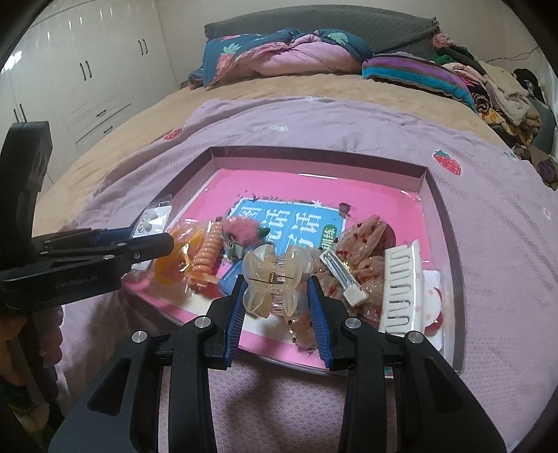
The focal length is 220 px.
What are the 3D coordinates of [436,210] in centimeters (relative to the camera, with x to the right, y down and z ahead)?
(16.4, -1.9, 17.5)

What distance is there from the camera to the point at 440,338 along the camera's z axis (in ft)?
0.351

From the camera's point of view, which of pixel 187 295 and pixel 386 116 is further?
pixel 386 116

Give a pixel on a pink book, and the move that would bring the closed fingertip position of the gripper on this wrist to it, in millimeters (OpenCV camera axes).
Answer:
[279,195], offset (1, -76, 122)

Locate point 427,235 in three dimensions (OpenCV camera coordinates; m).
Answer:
(0.158, 0.006, 0.185)

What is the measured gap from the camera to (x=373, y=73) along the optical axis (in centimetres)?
74.2

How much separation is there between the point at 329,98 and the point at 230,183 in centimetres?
39.2

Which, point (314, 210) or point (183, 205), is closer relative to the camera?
point (314, 210)

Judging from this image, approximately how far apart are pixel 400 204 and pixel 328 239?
0.105 m

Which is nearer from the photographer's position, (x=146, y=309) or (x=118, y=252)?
(x=118, y=252)

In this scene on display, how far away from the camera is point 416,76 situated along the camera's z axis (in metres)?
0.641

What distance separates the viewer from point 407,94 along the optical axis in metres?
0.607

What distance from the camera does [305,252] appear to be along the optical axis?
0.123 metres

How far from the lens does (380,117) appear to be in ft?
1.275

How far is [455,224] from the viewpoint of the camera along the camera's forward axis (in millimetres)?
183

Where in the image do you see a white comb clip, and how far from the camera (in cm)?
(401,286), 11.2 cm

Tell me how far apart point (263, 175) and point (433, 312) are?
0.818 ft

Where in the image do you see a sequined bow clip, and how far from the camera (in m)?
(362,244), 0.147 m

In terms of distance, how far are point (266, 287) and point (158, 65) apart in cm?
293.0

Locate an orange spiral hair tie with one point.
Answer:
(205, 258)

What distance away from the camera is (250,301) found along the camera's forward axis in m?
0.114
